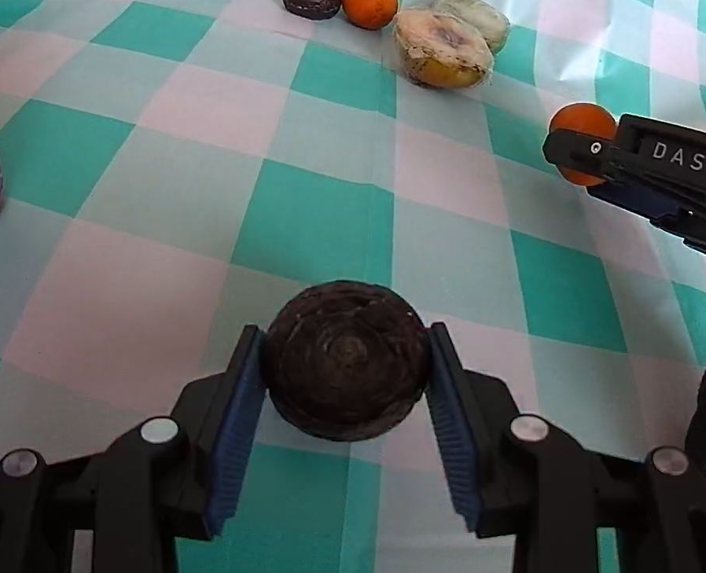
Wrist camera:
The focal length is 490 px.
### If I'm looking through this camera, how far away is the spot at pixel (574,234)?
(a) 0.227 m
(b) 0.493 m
(a) 0.227 m

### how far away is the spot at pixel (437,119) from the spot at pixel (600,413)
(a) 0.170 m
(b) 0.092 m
(a) 0.170 m

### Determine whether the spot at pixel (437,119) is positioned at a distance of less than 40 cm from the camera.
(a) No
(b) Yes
(b) Yes

